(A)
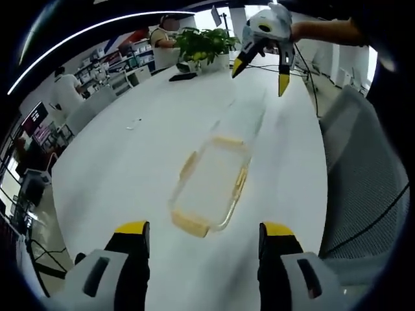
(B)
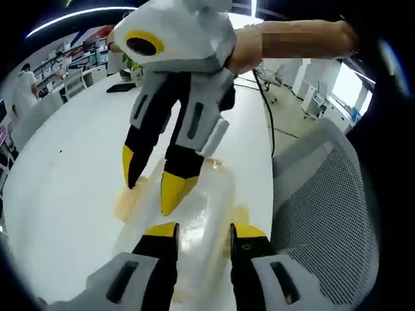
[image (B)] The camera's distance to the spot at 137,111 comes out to 4.6 in.
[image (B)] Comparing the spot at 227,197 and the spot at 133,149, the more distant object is the spot at 227,197.
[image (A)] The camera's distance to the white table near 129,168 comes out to 12.0 in.
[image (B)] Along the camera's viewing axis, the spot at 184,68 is 3.4 in out.
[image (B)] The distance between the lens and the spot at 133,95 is 18.7 in.
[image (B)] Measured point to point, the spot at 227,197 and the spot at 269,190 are 3.5 in apart.
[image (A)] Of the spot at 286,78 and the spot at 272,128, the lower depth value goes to the spot at 286,78.
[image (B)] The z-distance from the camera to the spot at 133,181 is 5.5 in.
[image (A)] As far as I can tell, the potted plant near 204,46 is 22.4 in from the camera.
